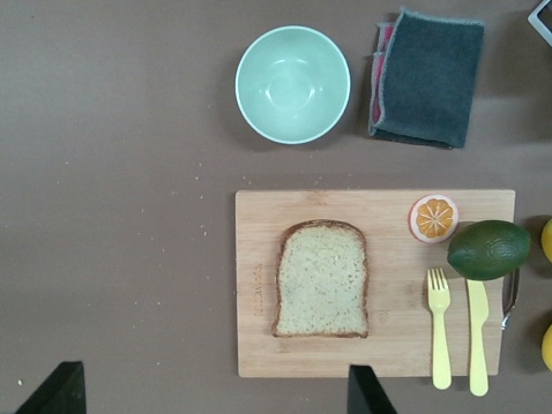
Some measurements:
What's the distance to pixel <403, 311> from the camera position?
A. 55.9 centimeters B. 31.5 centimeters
A.
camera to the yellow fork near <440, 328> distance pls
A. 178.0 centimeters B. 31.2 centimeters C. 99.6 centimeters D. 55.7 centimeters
D.
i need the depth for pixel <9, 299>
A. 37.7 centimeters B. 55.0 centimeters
B.
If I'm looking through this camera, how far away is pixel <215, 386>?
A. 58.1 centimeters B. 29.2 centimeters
A.
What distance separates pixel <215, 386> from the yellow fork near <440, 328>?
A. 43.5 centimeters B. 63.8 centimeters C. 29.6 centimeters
C.
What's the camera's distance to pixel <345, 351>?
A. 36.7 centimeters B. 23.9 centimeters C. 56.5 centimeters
C.
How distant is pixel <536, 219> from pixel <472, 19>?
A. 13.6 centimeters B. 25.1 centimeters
B.
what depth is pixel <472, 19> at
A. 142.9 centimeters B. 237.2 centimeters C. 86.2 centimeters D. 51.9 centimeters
D.
